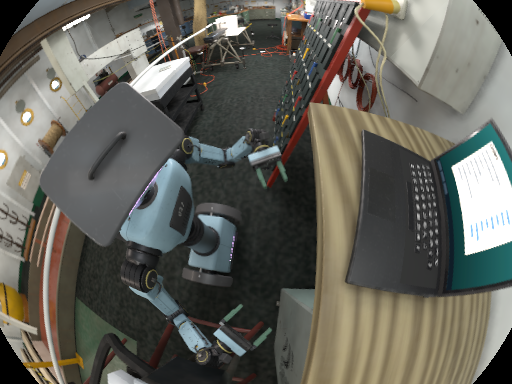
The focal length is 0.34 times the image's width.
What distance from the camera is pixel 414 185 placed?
0.846ft

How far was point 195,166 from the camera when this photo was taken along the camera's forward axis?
69.41 inches

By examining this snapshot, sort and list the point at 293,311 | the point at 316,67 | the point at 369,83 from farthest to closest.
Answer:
the point at 369,83, the point at 316,67, the point at 293,311

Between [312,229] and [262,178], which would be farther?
[312,229]

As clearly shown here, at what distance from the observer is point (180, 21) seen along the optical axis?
267.3 centimetres

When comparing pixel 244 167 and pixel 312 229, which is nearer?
pixel 312 229

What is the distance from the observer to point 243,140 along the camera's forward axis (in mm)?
712

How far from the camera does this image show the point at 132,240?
397 millimetres

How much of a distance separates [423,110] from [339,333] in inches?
38.55

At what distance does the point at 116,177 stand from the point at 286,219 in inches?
52.35

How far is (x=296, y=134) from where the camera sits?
3.207ft

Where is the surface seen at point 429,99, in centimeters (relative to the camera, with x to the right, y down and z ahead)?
(81.5, -43.5, 44.0)

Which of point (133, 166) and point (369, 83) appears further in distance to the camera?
point (369, 83)

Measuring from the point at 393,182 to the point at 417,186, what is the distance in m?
0.075

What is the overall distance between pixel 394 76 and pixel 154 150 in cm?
128.7

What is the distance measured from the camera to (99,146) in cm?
21.7

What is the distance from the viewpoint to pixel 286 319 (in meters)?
0.686

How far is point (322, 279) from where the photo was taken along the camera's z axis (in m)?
0.220

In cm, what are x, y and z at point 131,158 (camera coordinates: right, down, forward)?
(-22.4, -6.0, 25.5)

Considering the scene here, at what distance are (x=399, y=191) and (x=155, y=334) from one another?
1.851 meters

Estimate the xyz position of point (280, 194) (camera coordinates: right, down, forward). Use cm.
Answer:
(21.9, 2.2, 155.4)

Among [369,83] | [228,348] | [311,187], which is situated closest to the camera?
[228,348]

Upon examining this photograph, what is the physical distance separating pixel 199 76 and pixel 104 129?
11.745 feet
